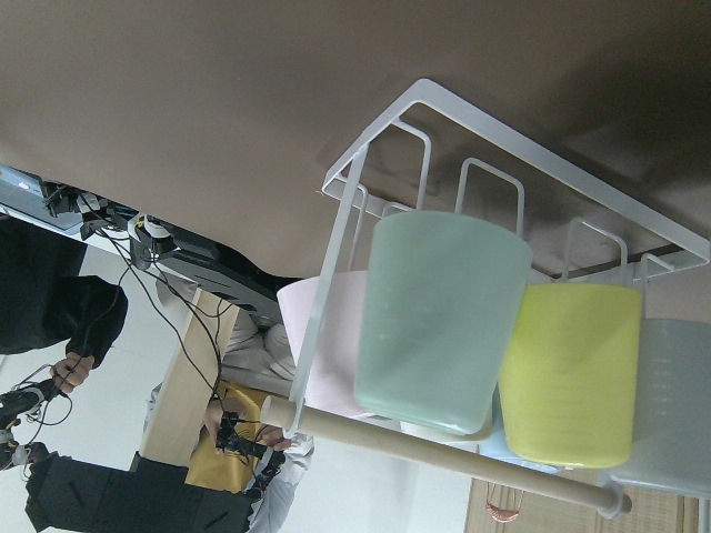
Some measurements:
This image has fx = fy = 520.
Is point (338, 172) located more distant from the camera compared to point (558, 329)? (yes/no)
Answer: Yes
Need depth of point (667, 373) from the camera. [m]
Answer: 0.259
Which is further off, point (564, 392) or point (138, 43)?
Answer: point (138, 43)
